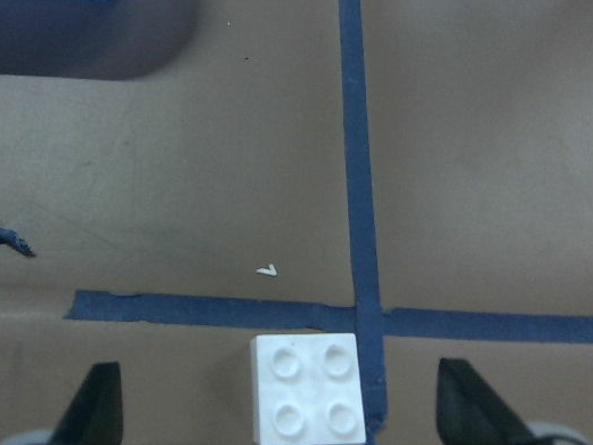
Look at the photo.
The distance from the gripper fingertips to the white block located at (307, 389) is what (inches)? 0.4 inches
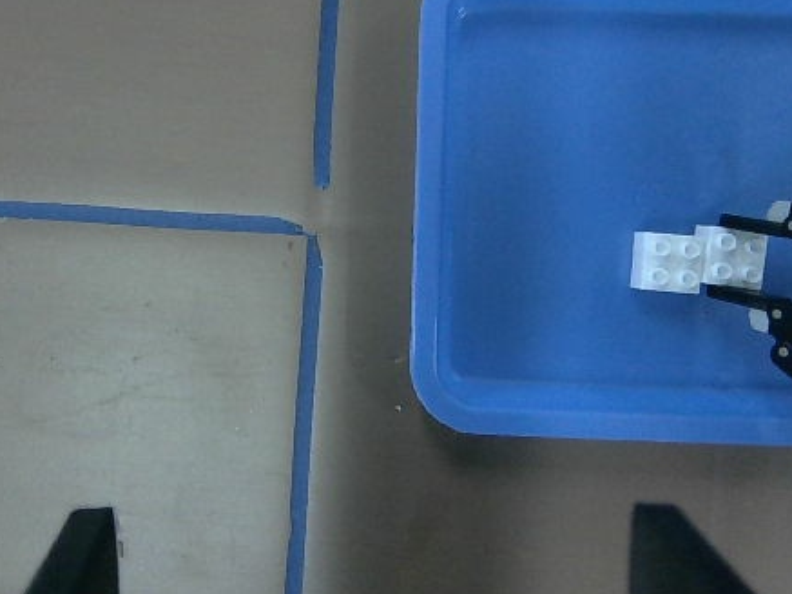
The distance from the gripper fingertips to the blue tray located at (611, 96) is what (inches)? 15.2 inches
